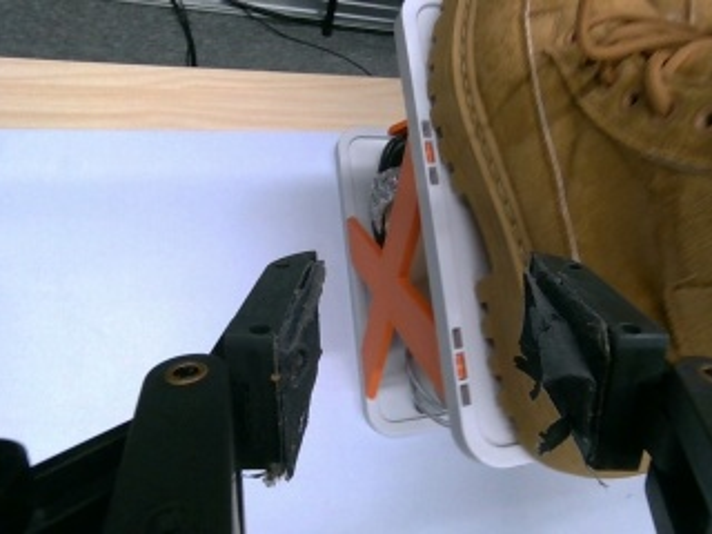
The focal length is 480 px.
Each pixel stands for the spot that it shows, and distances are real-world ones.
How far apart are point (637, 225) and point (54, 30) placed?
1253mm

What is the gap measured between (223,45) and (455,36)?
1.053 m

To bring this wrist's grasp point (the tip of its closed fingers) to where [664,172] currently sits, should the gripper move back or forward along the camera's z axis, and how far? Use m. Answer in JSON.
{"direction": "forward", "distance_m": 0.025}

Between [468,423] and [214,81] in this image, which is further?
[214,81]

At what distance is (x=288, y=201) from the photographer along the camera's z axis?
40.4 cm

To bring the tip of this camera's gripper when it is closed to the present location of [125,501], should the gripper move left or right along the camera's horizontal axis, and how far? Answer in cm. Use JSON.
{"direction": "left", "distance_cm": 4.0}

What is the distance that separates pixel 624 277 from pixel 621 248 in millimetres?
10

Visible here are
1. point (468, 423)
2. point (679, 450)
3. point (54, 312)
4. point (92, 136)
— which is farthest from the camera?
point (92, 136)

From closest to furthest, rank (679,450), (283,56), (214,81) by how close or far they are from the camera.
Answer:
(679,450), (214,81), (283,56)

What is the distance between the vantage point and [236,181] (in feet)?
1.308

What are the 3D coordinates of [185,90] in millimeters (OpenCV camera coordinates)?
(-144, -151, 419)

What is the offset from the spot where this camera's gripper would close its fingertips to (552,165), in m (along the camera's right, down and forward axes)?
(0.062, -0.048, 0.074)

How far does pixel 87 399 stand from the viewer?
0.337 metres

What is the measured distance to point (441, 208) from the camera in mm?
241

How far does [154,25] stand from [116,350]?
39.81 inches

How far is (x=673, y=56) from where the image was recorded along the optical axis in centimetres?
15.4

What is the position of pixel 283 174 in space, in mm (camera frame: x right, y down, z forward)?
(-60, -77, 409)

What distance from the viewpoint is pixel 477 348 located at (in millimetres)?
229

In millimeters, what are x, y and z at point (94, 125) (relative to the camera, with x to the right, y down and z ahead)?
(-206, -112, 392)

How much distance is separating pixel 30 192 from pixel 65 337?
0.110 meters

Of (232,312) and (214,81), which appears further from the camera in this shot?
(214,81)

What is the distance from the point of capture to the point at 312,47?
3.951 feet

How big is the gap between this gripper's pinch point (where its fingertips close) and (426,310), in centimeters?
15.1

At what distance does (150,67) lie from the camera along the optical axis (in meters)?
0.417

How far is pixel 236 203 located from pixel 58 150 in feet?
0.441

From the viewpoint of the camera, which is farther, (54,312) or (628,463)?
(54,312)

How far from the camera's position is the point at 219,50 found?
1136 millimetres
